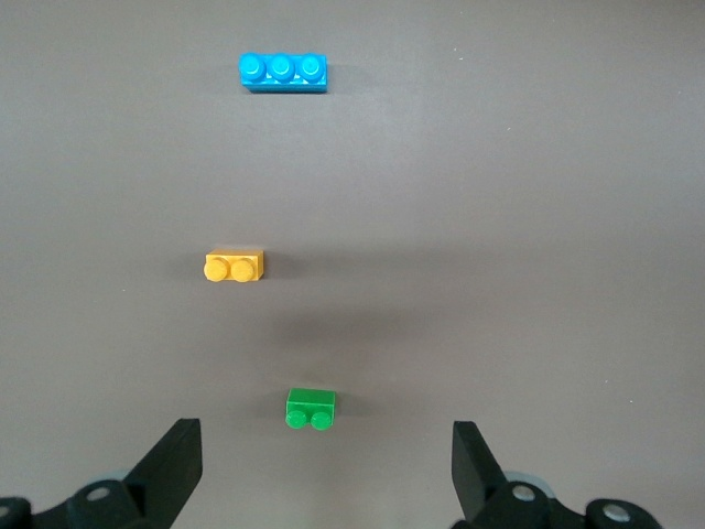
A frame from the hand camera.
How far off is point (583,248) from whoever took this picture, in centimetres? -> about 56.3 centimetres
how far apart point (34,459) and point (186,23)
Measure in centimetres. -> about 62.5 centimetres
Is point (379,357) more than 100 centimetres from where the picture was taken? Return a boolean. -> false
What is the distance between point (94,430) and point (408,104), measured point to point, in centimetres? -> about 61.5 centimetres
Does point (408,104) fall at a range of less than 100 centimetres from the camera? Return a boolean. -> true
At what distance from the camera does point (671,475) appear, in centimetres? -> about 64.9 centimetres
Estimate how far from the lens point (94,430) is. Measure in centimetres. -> about 59.9 centimetres
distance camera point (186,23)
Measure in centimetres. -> about 48.7 centimetres
